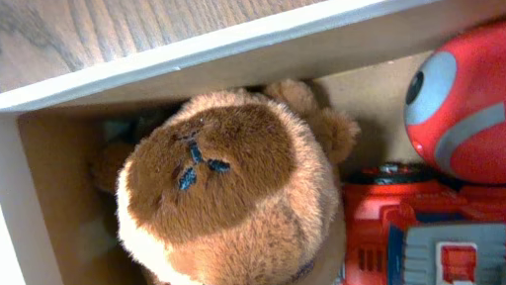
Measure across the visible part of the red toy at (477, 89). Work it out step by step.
Actual size ≈ 5.4 cm
Edge pixels: (477, 29), (477, 182)
Size in pixels = 182 − 29 = 153 px
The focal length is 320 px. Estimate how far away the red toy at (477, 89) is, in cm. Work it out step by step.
Depth = focal length × actual size ÷ size in pixels = 320 × 5.4 ÷ 153 = 11.3 cm
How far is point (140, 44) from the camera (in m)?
0.168
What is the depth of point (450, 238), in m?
0.096
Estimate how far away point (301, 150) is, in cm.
9.4
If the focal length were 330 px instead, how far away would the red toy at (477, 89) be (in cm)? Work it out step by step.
Depth = focal length × actual size ÷ size in pixels = 330 × 5.4 ÷ 153 = 11.6 cm
